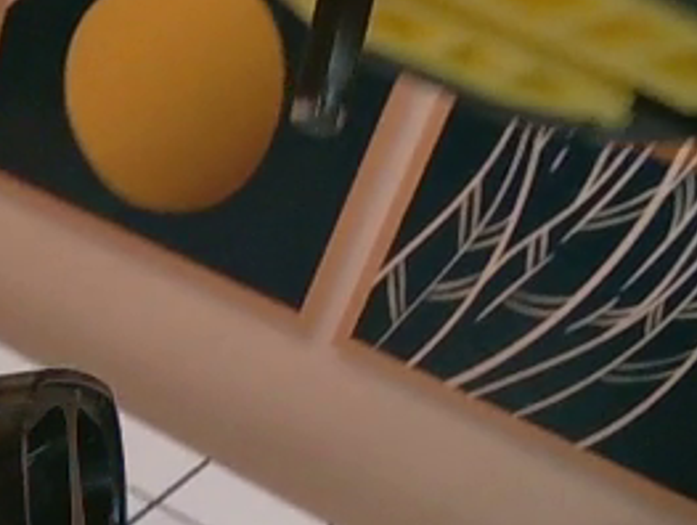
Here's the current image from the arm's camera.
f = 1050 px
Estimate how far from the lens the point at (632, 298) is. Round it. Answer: Approx. 0.73 m
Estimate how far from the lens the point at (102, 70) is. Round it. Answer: Approx. 0.80 m
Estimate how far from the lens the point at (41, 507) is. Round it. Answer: Approx. 0.07 m
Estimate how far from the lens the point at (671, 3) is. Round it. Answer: Approx. 0.11 m
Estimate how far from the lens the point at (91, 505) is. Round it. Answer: Approx. 0.08 m
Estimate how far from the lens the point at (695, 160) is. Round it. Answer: Approx. 0.71 m
